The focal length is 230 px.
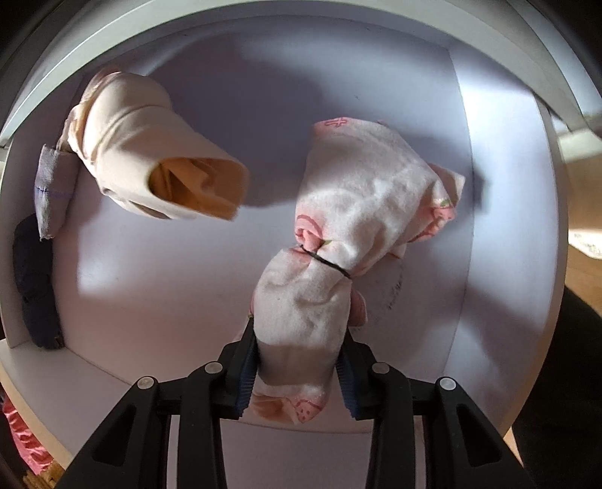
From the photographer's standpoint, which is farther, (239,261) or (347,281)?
(239,261)

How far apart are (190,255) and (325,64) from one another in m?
0.178

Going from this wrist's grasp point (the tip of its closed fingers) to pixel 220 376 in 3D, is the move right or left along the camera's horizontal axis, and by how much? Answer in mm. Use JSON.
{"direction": "left", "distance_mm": 27}

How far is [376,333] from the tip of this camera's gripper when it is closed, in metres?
0.055

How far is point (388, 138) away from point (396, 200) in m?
0.032

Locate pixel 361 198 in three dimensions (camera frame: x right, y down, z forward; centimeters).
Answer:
(2.4, -2.4, 8.3)

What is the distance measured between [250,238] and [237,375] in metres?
0.088

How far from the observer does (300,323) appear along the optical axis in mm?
80

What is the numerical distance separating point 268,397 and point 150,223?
5.29 inches

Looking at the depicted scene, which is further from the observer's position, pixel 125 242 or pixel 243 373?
pixel 125 242

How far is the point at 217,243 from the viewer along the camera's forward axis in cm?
13.9

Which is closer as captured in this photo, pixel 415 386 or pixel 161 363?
pixel 415 386

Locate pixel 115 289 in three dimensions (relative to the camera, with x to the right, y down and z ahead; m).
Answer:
(-0.146, 0.023, 0.142)

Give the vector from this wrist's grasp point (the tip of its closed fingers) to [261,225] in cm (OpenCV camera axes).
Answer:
(-2.3, -5.8, 0.9)

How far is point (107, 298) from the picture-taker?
143 millimetres

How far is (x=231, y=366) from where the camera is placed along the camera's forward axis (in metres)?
0.071

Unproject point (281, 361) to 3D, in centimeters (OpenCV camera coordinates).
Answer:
(-0.6, 3.9, 8.3)

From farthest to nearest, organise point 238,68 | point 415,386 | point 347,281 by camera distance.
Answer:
point 238,68, point 347,281, point 415,386

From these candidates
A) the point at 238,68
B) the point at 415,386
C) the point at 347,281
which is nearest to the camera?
the point at 415,386

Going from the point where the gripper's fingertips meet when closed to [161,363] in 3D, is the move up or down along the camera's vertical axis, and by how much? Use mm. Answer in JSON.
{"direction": "down", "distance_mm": 43}

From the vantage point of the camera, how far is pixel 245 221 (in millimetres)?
138

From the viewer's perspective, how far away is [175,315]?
0.142 meters

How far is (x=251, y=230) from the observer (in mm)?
138

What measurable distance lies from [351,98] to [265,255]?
12.9cm

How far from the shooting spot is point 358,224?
0.082m

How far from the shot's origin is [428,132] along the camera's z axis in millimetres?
135

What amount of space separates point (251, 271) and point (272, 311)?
6.1 centimetres
